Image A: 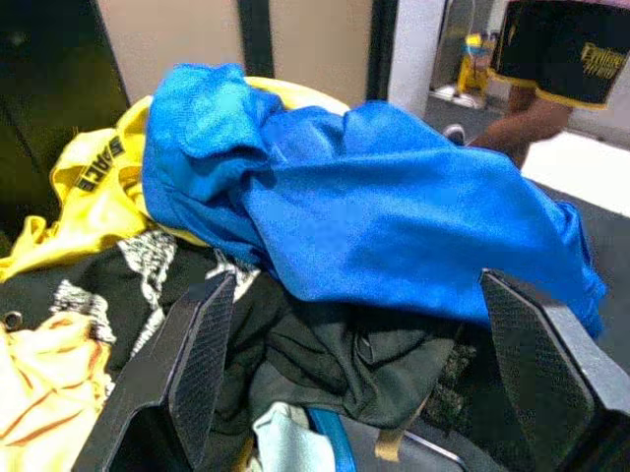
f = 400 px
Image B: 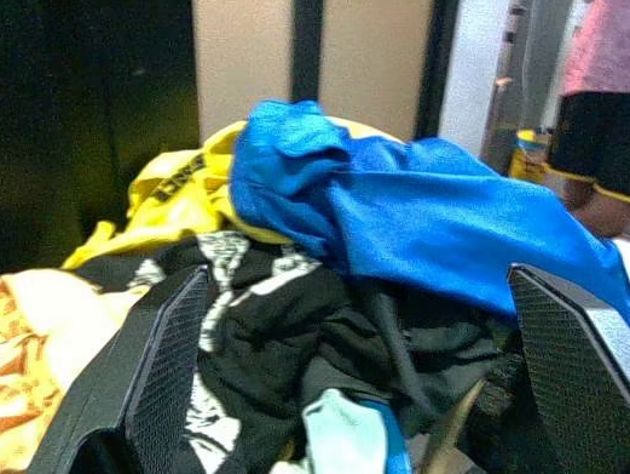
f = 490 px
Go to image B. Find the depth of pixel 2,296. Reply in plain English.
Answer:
Looking through the camera, pixel 2,296 is about 12.1 inches away.
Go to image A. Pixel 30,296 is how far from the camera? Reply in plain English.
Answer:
The range from the camera to pixel 30,296 is 9.9 inches.
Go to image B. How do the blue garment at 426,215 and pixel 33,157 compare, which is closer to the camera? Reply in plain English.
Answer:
Between the blue garment at 426,215 and pixel 33,157, the one that comes first in depth is the blue garment at 426,215.
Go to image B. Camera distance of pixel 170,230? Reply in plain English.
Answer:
Pixel 170,230 lies at roughly 14.2 inches from the camera.
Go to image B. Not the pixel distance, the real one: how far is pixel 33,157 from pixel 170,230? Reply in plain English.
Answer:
Pixel 170,230 lies at a distance from pixel 33,157 of about 5.0 inches.
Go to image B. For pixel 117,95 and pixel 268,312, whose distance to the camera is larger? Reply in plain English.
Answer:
Checking pixel 117,95 against pixel 268,312, the farther from the camera turns out to be pixel 117,95.
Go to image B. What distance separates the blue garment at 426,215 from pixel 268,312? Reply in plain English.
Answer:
A straight line from the blue garment at 426,215 to pixel 268,312 would be 4.5 inches long.
